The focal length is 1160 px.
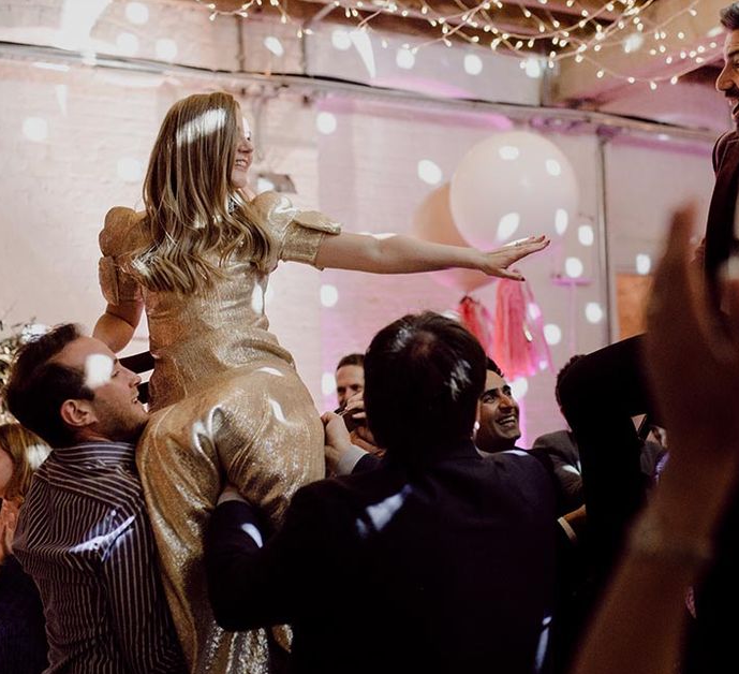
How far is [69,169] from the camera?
5.79 meters

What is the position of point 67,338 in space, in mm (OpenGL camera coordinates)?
(-562, -3, -2161)

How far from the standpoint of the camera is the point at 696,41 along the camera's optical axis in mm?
6110

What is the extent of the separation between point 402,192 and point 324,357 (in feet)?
3.54

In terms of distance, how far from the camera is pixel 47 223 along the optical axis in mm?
5736

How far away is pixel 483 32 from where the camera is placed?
22.5ft

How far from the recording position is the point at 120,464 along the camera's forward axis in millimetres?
2127

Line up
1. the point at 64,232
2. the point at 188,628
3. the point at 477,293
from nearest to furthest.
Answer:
the point at 188,628, the point at 64,232, the point at 477,293

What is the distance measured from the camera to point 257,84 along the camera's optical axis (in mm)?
6126

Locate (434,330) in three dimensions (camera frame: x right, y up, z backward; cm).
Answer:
(10, 1, -170)

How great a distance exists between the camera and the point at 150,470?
6.84 feet

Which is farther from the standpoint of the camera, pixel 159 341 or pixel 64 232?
pixel 64 232

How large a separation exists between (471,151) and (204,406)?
12.6ft

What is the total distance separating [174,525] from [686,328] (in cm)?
150

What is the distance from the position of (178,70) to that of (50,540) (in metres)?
4.21

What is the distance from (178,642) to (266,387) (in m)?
0.48

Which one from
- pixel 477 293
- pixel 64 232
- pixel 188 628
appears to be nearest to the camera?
pixel 188 628

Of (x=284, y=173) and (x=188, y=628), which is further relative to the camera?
(x=284, y=173)

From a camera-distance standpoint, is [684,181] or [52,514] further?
[684,181]

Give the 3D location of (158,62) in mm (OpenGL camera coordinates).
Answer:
(-1061, 1376, -5846)

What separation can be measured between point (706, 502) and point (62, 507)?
1.59 meters

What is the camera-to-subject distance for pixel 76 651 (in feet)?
6.94

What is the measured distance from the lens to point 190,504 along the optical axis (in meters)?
2.05
